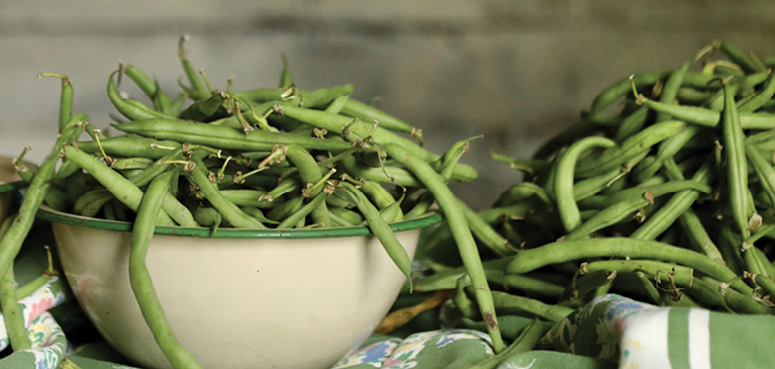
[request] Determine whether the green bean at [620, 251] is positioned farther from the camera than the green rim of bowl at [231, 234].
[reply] yes
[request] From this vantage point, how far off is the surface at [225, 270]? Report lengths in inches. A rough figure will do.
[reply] 16in, roughly.
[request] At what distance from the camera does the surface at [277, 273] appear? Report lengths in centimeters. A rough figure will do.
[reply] I'd estimate 41cm.
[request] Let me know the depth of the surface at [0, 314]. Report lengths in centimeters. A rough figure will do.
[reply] I'd estimate 44cm.
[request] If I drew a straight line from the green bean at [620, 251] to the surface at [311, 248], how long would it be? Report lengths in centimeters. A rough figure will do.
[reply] roughly 18cm
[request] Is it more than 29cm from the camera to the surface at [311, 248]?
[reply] yes
